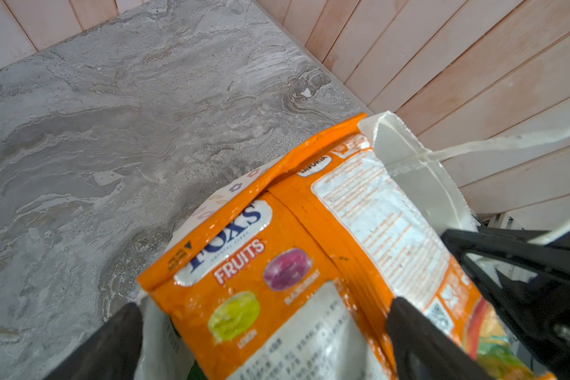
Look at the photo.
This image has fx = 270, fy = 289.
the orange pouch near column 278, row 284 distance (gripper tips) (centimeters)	1
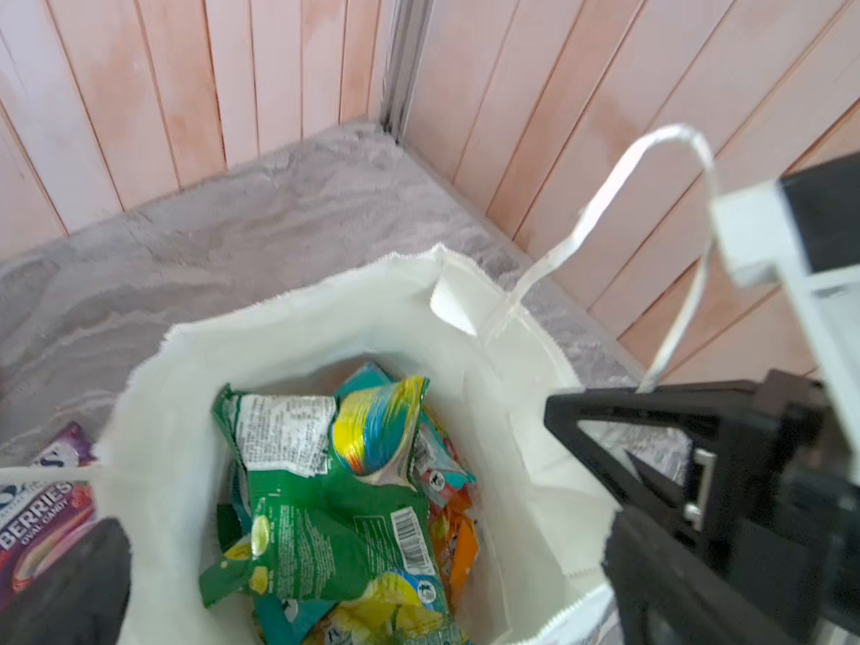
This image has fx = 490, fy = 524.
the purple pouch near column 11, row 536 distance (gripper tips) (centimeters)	39
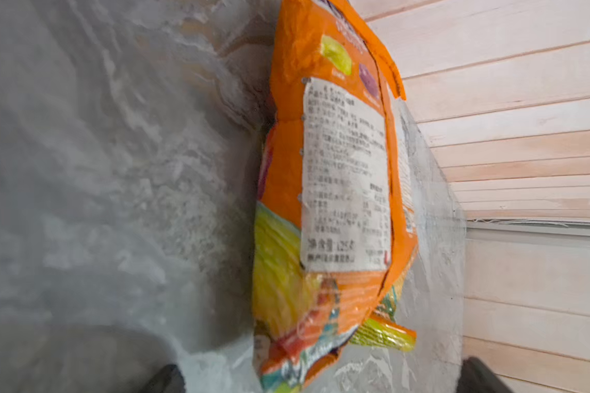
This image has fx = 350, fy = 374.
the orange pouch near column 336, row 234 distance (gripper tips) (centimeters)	4
